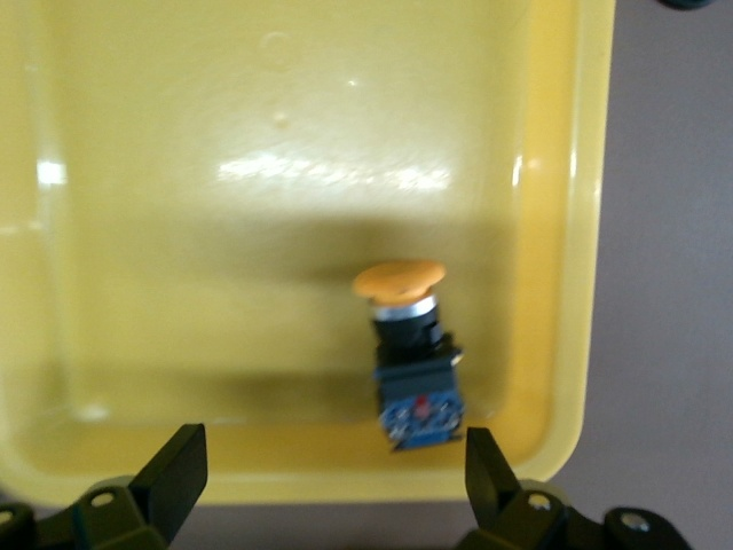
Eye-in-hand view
Point column 86, row 463 is at a depth of 19.8cm.
The distance from point column 142, row 156 to point column 696, row 185 is 25.5cm.
The range from the camera to point column 696, row 185 is 20.6cm.
Point column 157, row 210 lies at roughly 20.0cm from the camera.
A straight line from point column 277, row 510 to point column 497, row 141 would be 21.0cm long.
Point column 537, row 71 has a depth from the camera of 18.8cm.
Seen from the camera, point column 277, row 510 lies at a depth of 22.5cm.
